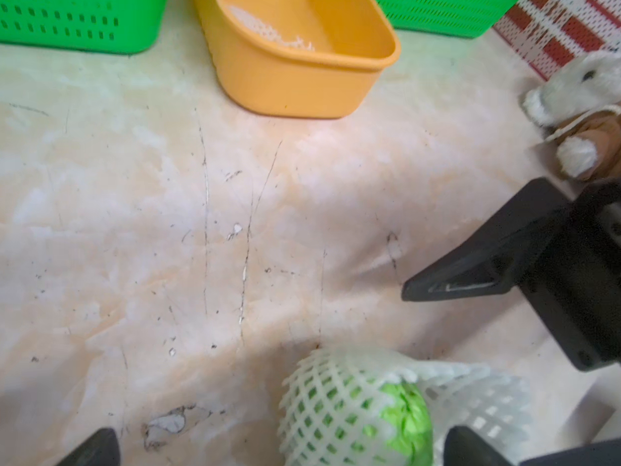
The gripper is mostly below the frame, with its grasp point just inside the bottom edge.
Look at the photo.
the 3d offset from hand to the yellow tub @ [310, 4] in hand frame
Give it in meters. Positive means left and up and forward.
Answer: (-0.035, 0.158, 0.416)
